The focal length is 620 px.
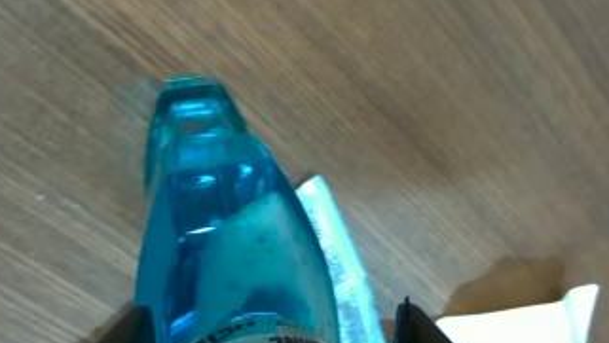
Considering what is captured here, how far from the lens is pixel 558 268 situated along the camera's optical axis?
35.9 centimetres

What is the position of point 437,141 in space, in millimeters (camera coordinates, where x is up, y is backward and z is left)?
(15, -296, -63)

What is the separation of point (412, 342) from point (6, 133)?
173 millimetres

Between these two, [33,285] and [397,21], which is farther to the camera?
[397,21]

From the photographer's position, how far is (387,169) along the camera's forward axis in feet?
0.94

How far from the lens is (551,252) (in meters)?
0.35

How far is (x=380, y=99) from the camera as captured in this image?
0.28 m

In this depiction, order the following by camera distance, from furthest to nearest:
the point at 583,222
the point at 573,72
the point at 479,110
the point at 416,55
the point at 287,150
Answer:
1. the point at 583,222
2. the point at 573,72
3. the point at 479,110
4. the point at 416,55
5. the point at 287,150

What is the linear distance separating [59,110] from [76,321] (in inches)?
3.18

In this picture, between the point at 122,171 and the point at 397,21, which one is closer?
the point at 122,171

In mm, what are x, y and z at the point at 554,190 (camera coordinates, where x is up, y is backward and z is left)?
(-10, -343, -136)

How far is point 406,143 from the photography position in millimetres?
288

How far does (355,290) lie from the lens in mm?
257

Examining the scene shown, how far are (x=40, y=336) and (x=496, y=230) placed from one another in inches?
8.79

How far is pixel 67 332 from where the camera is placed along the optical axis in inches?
9.18

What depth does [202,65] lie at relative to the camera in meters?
0.23

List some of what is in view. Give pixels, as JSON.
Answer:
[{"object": "blue mouthwash bottle", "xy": [222, 216]}]

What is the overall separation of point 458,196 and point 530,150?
0.05 metres
